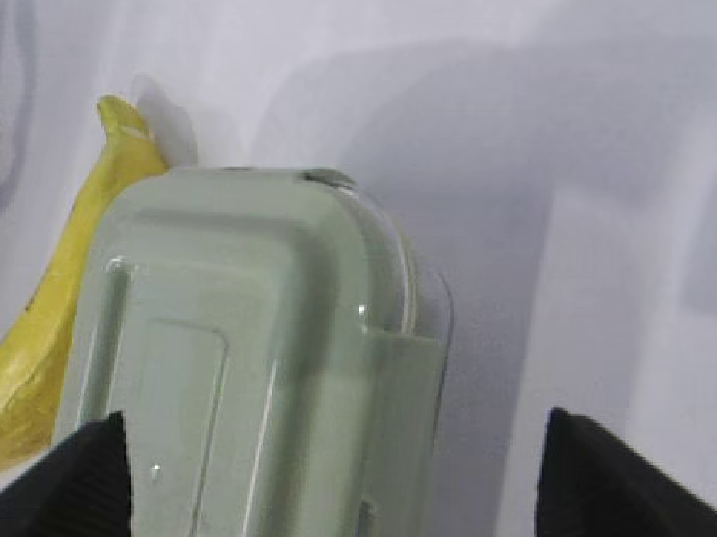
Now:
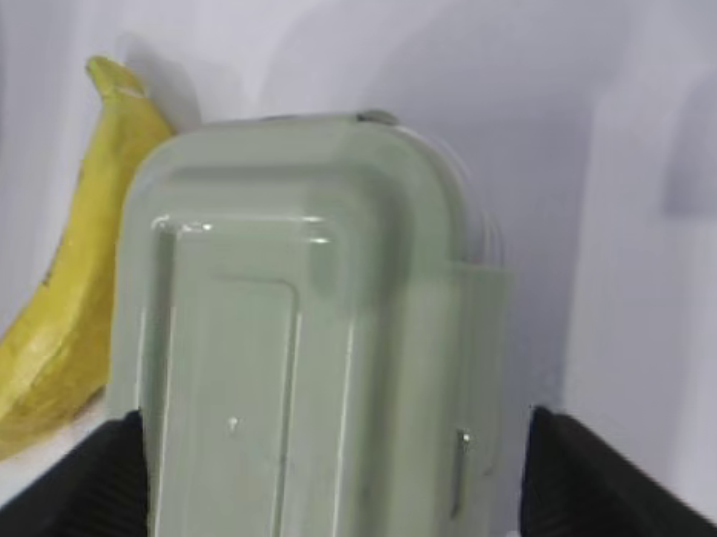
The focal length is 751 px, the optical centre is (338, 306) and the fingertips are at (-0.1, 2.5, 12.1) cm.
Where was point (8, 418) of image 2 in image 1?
out of view
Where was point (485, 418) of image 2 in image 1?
[400, 492]
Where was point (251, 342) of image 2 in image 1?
[182, 390]
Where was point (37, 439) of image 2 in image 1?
[13, 462]
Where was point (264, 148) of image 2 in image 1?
[215, 194]
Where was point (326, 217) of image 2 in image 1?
[261, 271]
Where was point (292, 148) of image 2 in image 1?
[239, 197]
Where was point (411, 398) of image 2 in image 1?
[321, 465]
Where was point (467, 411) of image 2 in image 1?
[376, 485]
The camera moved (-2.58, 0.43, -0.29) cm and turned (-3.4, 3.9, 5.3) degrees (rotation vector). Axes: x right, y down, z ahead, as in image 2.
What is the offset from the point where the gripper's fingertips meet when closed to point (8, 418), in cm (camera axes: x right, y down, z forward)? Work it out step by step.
In image 1: out of view, so can't triangulate
Depth: about 27.3 cm
Right of the camera = (x - centre x) * depth / focal length = (8 - 338) * 27.3 / 751 = -12.0 cm
Down from the camera = (y - centre y) * depth / focal length = (418 - 306) * 27.3 / 751 = 4.1 cm
From the fingertips = (right, down, depth) - fingertips = (-12.0, 4.1, 27.3) - (-0.1, 2.5, 12.1) = (-11.9, 1.6, 15.2) cm
Between the fingers? no
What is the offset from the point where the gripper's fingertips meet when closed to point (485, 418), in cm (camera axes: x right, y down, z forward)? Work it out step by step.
In image 1: (400, 492)
Lens distortion: small
With the camera's turn undone = (400, 492) rotated by (3.4, -3.9, -5.3) degrees = (363, 441)
Disparity in x = 363 - 485 = -122 px
Pixels from centre = 363 - 338 = 25 px
Depth = (focal length * move right - pixels from centre * move ahead) / disparity = (751 * (-2.58) - 25 * (-0.29)) / (-122) = (-1937.58 - (-7.25)) / (-122) = -1930.33 / (-122) = 15.8 cm
Right of the camera = (x - centre x) * depth / focal length = (485 - 338) * 15.8 / 751 = 3.1 cm
Down from the camera = (y - centre y) * depth / focal length = (418 - 306) * 15.8 / 751 = 2.4 cm
From the fingertips = (right, down, depth) - fingertips = (3.1, 2.4, 15.8) - (-0.1, 2.5, 12.1) = (3.2, -0.1, 3.7) cm
Between the fingers? no
